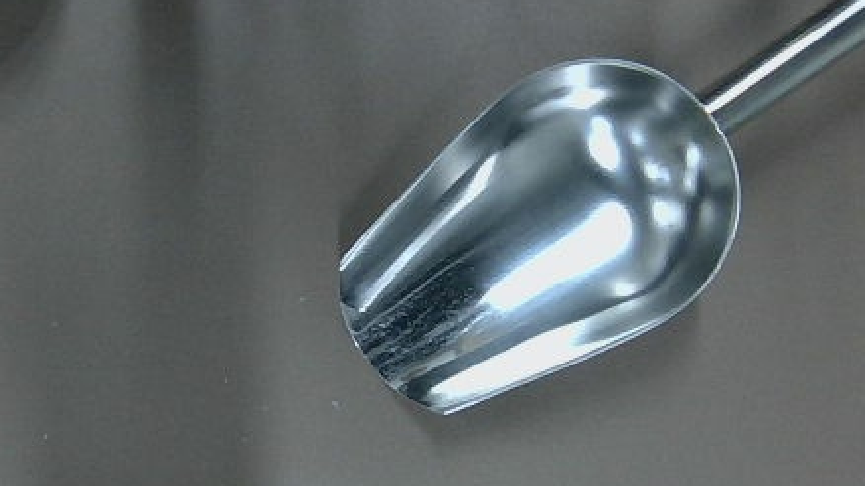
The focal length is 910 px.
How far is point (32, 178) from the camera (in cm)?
35.8
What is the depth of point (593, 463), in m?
0.347
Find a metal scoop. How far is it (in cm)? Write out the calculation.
Pixel: (571, 220)
Edges: (582, 62), (732, 237)
Apparent size = √((732 − 582)² + (237 − 62)²) = 230 px
True size ≈ 7.9 cm
Distance = focal length × true size ÷ apparent size = 910 × 7.9 ÷ 230 = 31.3 cm
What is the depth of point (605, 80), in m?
0.317
